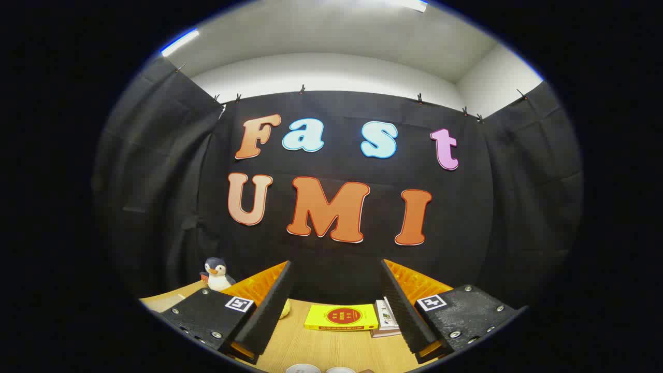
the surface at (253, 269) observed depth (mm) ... 769
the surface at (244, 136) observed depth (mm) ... 914
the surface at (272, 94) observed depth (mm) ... 965
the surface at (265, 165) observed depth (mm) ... 863
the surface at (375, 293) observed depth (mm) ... 669
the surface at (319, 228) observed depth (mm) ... 771
